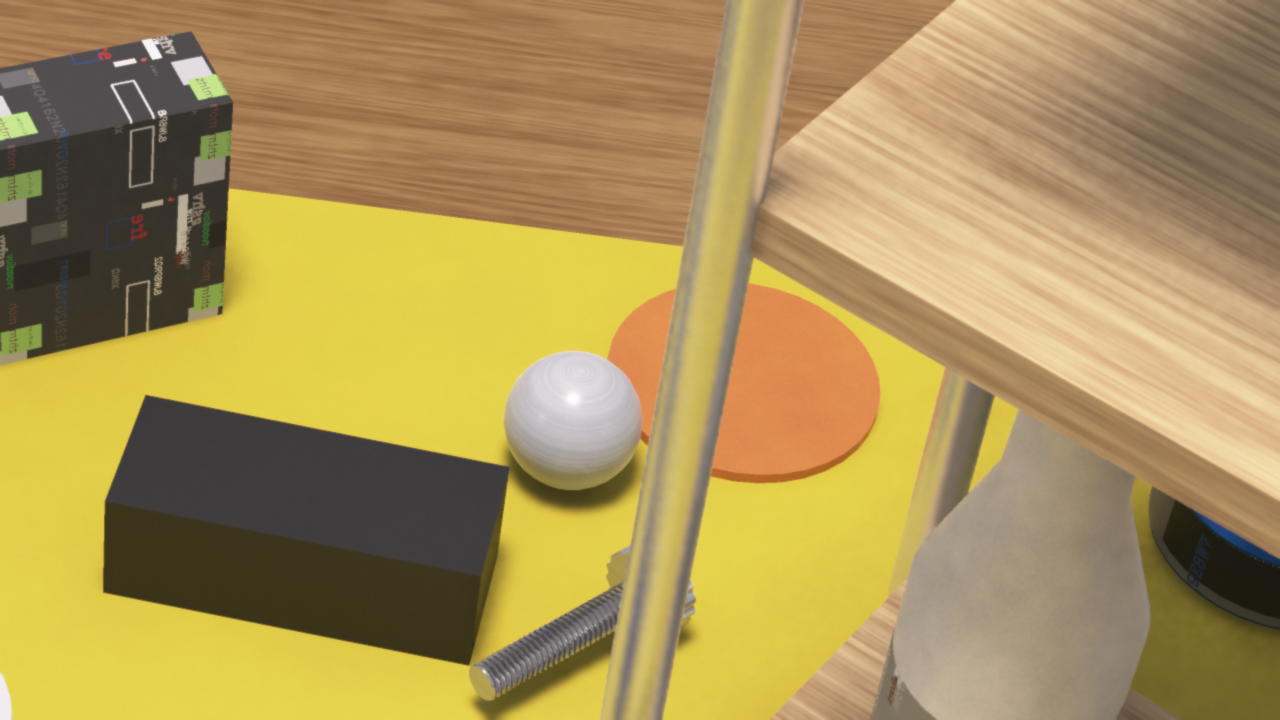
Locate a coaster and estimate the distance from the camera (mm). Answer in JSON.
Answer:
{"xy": [774, 388], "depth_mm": 1082}

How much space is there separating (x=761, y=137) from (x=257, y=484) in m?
0.30

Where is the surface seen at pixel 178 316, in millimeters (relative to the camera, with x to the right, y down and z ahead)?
(-147, -14, 1071)

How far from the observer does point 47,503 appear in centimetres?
101.2

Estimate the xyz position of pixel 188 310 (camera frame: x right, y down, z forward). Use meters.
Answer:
(-0.144, -0.016, 1.072)

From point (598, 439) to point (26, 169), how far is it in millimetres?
189

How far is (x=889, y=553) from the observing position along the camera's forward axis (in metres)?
1.04

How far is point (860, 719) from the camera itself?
0.97 m

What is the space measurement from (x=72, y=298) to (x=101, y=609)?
0.11 m

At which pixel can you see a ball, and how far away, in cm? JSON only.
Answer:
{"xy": [573, 420], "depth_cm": 101.4}

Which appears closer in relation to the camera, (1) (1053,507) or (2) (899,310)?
(2) (899,310)

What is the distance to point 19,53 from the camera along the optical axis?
7.301ft

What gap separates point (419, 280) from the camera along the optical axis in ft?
3.62

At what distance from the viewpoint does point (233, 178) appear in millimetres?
2162

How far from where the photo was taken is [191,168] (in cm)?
103.0

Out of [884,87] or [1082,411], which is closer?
[1082,411]

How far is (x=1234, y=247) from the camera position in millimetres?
746

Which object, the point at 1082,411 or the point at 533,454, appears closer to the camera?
the point at 1082,411

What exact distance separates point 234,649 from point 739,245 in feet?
0.98
